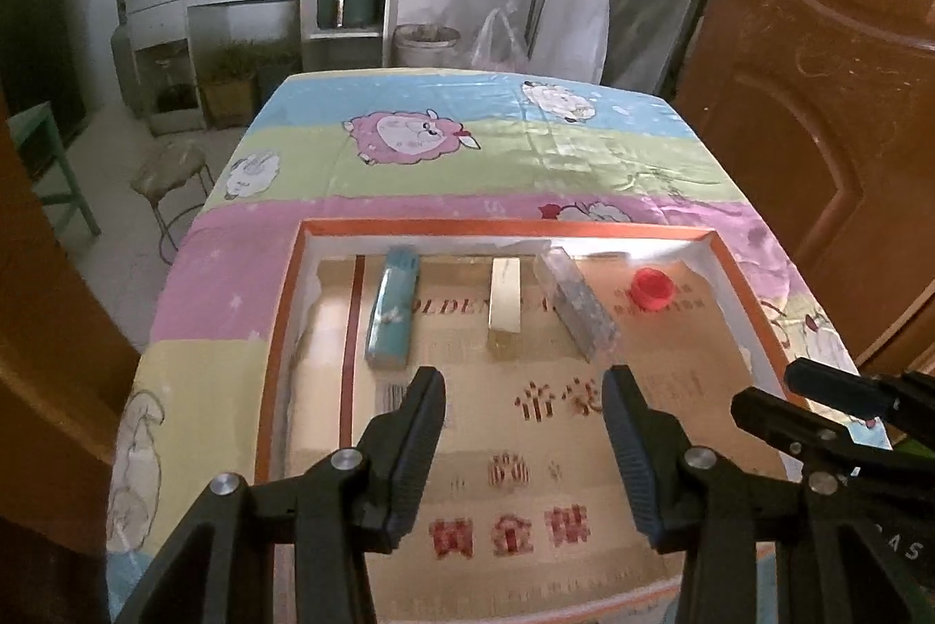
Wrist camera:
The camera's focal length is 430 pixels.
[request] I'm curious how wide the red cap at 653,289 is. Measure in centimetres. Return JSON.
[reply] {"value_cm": 3.3}
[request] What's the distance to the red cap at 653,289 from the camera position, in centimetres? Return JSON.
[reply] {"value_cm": 27.9}
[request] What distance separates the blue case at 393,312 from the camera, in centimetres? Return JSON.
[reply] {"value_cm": 22.6}
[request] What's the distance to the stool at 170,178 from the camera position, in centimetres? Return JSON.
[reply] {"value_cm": 79.6}
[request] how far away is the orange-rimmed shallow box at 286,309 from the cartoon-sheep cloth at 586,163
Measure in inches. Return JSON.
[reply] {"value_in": 11.7}
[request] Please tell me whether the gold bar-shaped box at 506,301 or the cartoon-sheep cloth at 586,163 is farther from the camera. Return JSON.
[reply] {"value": "cartoon-sheep cloth"}
